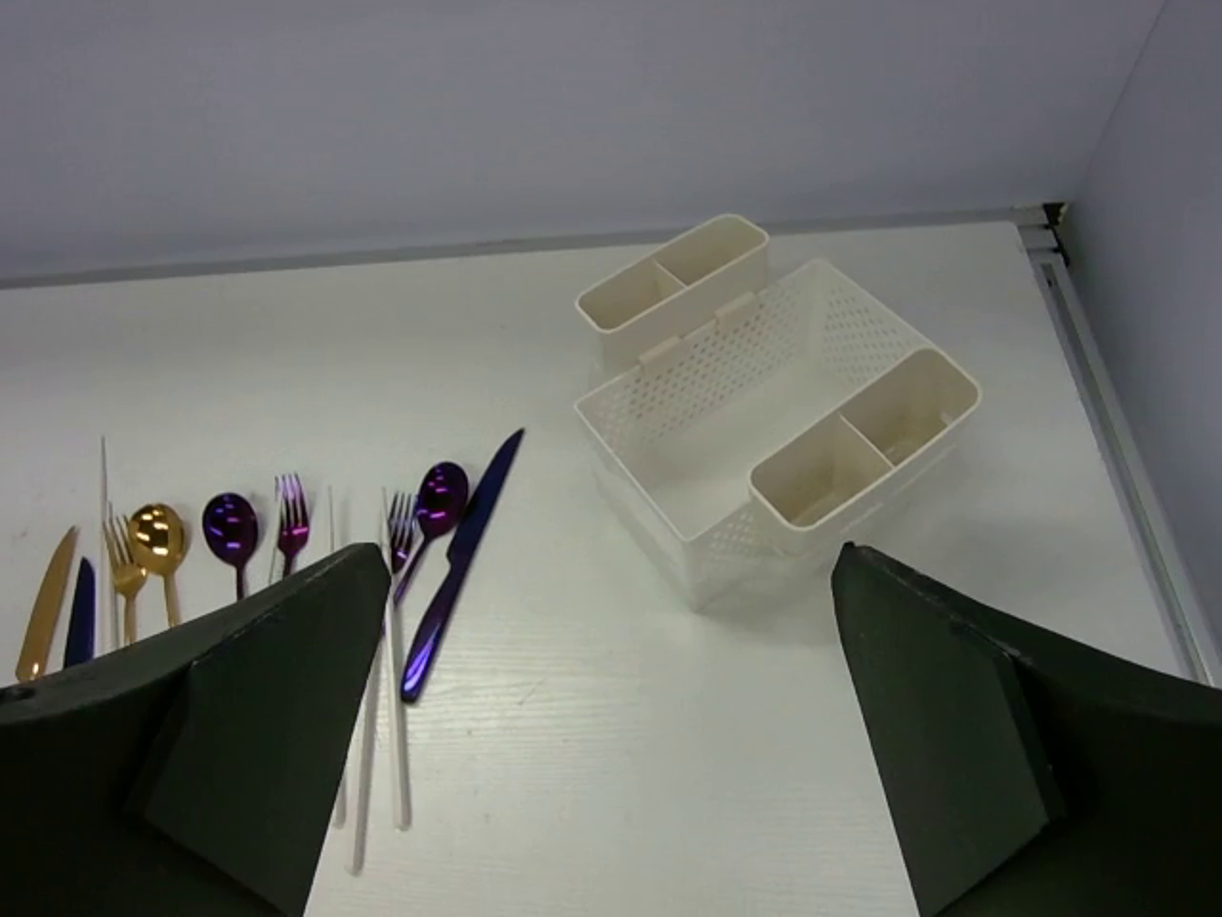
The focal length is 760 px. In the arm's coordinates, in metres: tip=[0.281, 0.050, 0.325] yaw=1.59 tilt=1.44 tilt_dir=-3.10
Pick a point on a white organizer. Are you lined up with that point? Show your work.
White organizer: pixel (764, 409)
Going straight down, the gripper lands at: (684, 813)
Gap right in the image ≈ 0.073 m
Gap up in the image ≈ 0.273 m
Image right, in the arm's axes = (cos(yaw), sin(yaw)) = (cos(1.59), sin(1.59)) = (-0.019, 1.000)
Image up, in the arm's axes = (-sin(yaw), cos(yaw)) = (-1.000, -0.019)
Move = gap right × image right + gap up × image up = 0.073 × (-0.019, 1.000) + 0.273 × (-1.000, -0.019) = (-0.274, 0.068) m
Goal = tip + move = (0.281, 0.050) + (-0.274, 0.068) = (0.007, 0.118) m
Length of the move = √((-0.274)² + 0.068²) = 0.282 m
Lined up (within 0.02 m)? 0.282 ≥ 0.02, so no
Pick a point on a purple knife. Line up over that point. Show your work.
Purple knife: pixel (463, 562)
Going straight down, the gripper lands at: (684, 813)
Gap right in the image ≈ -0.145 m
Gap up in the image ≈ 0.162 m
Image right, in the arm's axes = (cos(yaw), sin(yaw)) = (cos(1.59), sin(1.59)) = (-0.019, 1.000)
Image up, in the arm's axes = (-sin(yaw), cos(yaw)) = (-1.000, -0.019)
Move = gap right × image right + gap up × image up = -0.145 × (-0.019, 1.000) + 0.162 × (-1.000, -0.019) = (-0.159, -0.148) m
Goal = tip + move = (0.281, 0.050) + (-0.159, -0.148) = (0.122, -0.098) m
Length of the move = √((-0.159)² + (-0.148)²) = 0.217 m
Lined up before the move (within 0.02 m)? 0.217 ≥ 0.02, so no
